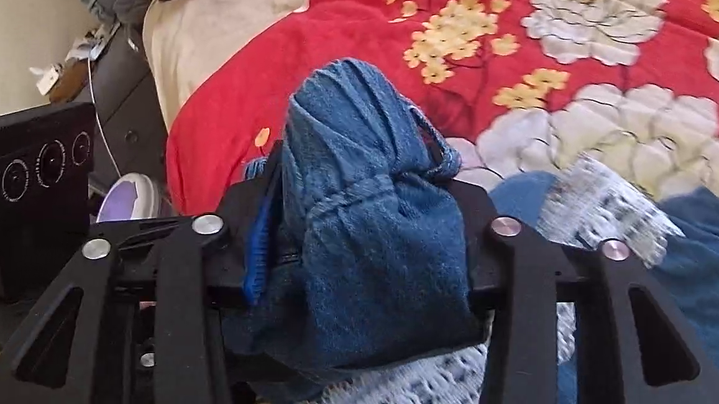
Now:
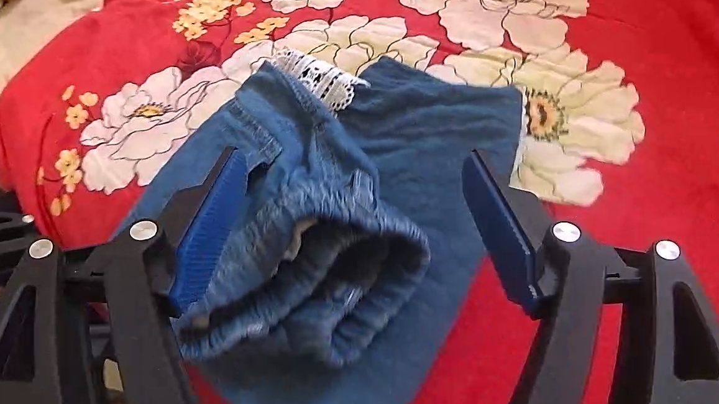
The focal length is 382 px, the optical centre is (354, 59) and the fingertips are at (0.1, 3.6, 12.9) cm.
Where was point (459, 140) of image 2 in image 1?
out of view
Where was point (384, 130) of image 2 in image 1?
[685, 304]
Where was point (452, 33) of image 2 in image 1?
out of view
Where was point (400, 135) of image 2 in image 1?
[698, 315]
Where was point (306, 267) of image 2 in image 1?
out of view
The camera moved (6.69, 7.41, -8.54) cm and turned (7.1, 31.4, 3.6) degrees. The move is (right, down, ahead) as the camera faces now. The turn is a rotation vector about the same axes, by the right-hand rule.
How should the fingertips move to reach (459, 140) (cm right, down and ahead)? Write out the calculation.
Same point in image 1: out of view, so can't triangulate
Depth ≈ 20.5 cm
Right of the camera ≈ 5.9 cm
Down from the camera ≈ 4.6 cm
Offset = (right, down, depth) − fingertips = (5.9, 4.6, 20.5) − (0.1, 3.6, 12.9) = (5.8, 1.0, 7.6) cm
Between the fingers? no
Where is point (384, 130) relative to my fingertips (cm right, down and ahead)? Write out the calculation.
Same point in image 1: (685, 304)
Lens distortion: too large to triangulate
Depth ≈ 22.0 cm
Right of the camera = (x − centre x) × depth ÷ focal length = (384 − 354) × 22.0 ÷ 382 = 1.7 cm
Down from the camera = (y − centre y) × depth ÷ focal length = (130 − 59) × 22.0 ÷ 382 = 4.1 cm
Offset = (right, down, depth) − fingertips = (1.7, 4.1, 22.0) − (0.1, 3.6, 12.9) = (1.6, 0.5, 9.1) cm
Between the fingers? no
